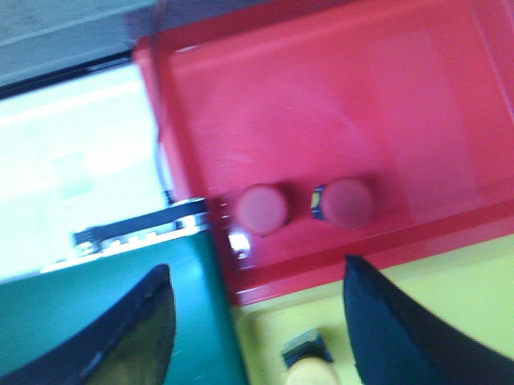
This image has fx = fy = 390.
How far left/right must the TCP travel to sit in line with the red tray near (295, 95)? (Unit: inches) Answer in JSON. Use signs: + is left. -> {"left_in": -1.3}
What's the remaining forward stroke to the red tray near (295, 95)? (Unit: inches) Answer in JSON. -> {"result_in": 10.8}
